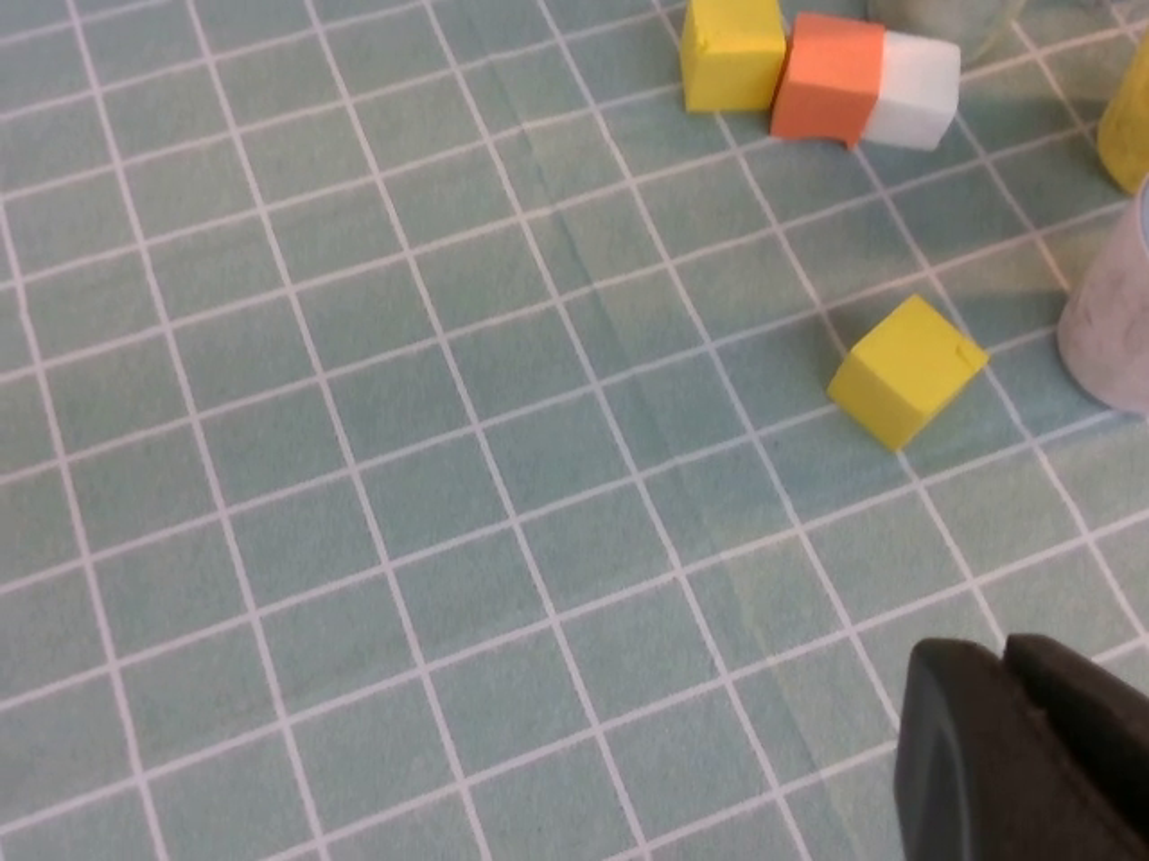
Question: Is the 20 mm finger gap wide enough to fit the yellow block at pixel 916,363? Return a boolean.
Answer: False

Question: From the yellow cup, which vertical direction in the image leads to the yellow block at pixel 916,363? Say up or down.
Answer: down

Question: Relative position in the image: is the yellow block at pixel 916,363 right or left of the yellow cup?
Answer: left

